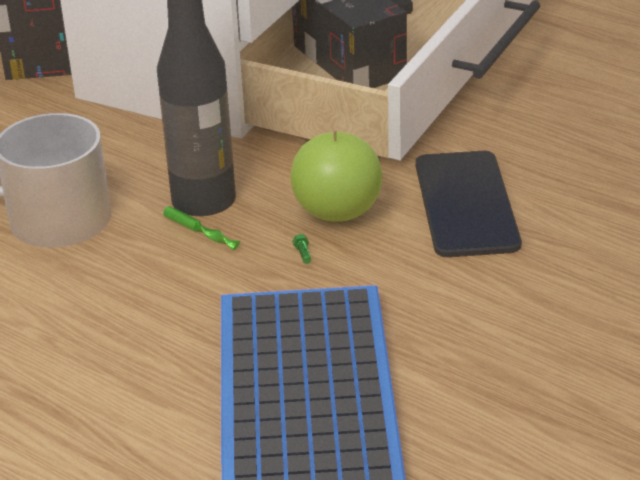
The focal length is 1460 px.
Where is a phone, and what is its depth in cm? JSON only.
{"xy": [467, 204], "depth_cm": 131.3}
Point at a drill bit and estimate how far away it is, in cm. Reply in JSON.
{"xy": [198, 227], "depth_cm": 129.9}
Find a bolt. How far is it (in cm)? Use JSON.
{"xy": [302, 247], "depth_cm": 126.6}
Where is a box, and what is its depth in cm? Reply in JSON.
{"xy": [353, 38], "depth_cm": 143.4}
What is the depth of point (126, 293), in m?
1.237
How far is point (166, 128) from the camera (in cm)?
128.7
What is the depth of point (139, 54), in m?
1.435
